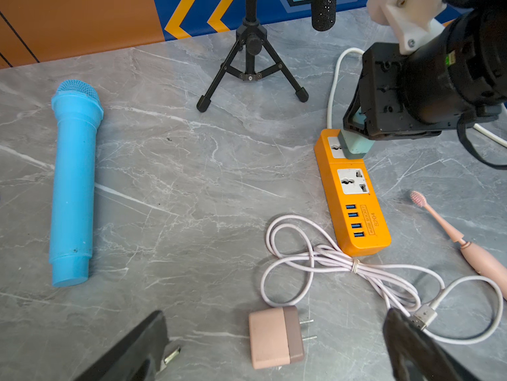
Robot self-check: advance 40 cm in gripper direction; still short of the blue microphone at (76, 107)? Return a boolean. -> False
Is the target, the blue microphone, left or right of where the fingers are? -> Left.
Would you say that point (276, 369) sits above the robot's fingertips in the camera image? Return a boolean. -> False.
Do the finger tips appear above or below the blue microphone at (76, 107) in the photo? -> Below.
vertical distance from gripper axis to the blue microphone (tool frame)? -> 5.4 cm up.
